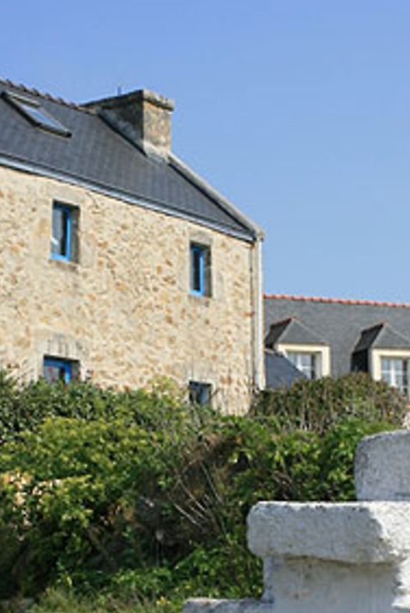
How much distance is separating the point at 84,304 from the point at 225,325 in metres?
3.59

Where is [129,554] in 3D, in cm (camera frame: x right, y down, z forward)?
(-46, 151, 759)

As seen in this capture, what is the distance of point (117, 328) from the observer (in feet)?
69.3

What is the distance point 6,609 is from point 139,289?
14.3m

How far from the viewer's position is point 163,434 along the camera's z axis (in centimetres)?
830

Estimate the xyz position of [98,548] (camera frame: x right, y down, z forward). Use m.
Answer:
(-0.68, 1.53, 7.85)

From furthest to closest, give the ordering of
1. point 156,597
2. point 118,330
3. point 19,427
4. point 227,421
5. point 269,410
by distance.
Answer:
point 118,330 → point 19,427 → point 269,410 → point 227,421 → point 156,597

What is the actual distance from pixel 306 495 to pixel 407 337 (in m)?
29.9

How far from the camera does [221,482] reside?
7538 millimetres

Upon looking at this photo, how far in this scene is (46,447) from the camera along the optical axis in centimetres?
853

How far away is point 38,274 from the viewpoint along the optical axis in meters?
19.8

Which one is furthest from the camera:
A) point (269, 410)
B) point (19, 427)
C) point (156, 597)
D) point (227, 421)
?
point (19, 427)

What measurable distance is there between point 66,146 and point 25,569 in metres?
14.7

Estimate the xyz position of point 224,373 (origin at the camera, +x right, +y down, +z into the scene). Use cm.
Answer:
(36, 123, 2297)

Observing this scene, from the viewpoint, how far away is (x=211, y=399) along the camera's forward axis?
63.9 ft

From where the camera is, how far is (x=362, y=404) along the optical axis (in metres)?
9.19

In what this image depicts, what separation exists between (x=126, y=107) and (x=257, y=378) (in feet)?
19.4

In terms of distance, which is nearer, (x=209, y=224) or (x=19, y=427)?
(x=19, y=427)

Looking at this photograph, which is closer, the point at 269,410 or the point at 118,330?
the point at 269,410

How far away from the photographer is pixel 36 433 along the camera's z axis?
9.55 m

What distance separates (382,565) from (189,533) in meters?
3.21

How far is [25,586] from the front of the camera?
25.5 feet
